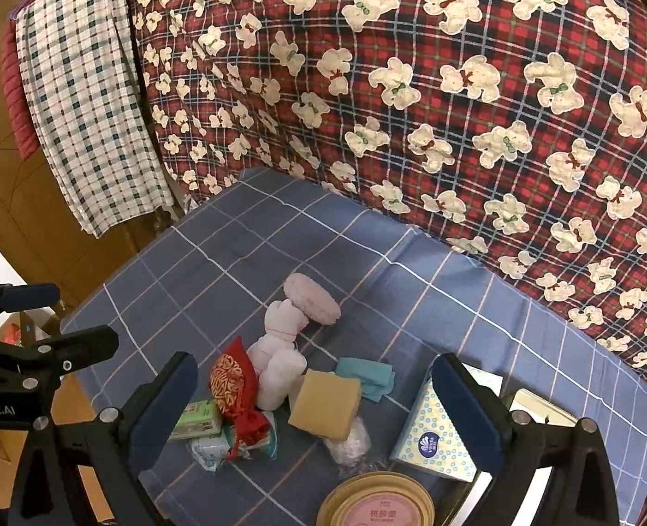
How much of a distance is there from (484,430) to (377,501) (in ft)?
0.702

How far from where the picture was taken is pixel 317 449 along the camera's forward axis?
0.270 meters

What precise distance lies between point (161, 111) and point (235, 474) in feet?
3.039

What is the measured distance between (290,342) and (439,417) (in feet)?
0.622

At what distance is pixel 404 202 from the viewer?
0.458 meters

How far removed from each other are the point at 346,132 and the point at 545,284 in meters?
0.420

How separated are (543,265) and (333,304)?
0.343 m

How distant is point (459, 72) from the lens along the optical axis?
0.814ft

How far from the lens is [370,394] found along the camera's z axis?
1.013 feet

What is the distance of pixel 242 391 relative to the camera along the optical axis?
263 millimetres

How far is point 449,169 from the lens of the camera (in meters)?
0.356

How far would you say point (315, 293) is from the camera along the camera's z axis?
0.337 metres

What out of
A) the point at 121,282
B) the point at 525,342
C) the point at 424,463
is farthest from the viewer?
the point at 121,282

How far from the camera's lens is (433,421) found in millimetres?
241

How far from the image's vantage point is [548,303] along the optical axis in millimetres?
384

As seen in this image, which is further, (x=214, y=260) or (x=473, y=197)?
(x=214, y=260)

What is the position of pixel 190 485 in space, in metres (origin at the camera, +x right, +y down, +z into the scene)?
(-0.155, 0.261, 0.228)

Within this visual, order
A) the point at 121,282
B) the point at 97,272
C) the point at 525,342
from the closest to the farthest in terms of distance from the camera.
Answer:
the point at 525,342 < the point at 121,282 < the point at 97,272

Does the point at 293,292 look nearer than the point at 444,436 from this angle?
No

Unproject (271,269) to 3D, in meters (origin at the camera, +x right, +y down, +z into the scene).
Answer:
(-0.080, 0.010, 0.437)

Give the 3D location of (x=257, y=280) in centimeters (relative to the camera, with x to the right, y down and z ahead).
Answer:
(-10.0, 2.6, 42.3)

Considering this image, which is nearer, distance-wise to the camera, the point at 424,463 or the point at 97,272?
the point at 424,463

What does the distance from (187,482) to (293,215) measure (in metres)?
0.461
